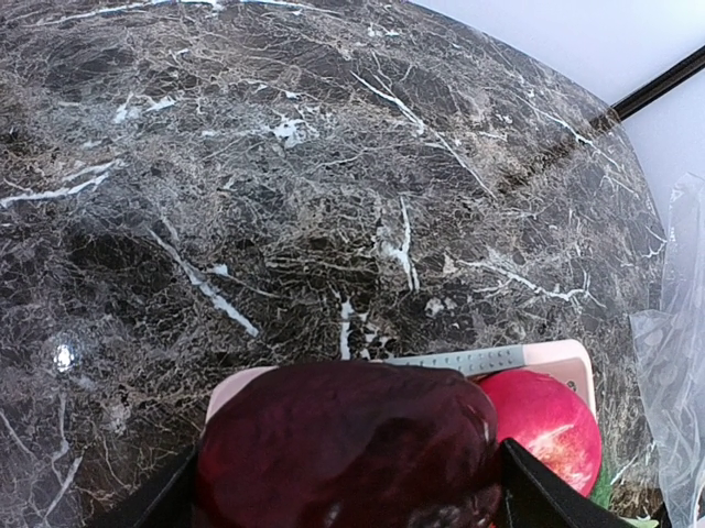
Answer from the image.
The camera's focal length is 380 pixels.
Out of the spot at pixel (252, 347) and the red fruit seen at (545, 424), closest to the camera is the red fruit seen at (545, 424).
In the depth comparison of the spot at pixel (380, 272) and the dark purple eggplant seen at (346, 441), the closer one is the dark purple eggplant seen at (346, 441).
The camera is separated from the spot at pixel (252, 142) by 23.8 centimeters.
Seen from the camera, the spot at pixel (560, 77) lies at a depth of 50.4 centimeters.
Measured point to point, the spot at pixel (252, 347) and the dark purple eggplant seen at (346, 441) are 13.7 centimeters apart.
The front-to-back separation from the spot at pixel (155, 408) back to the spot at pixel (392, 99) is 13.5 centimeters.
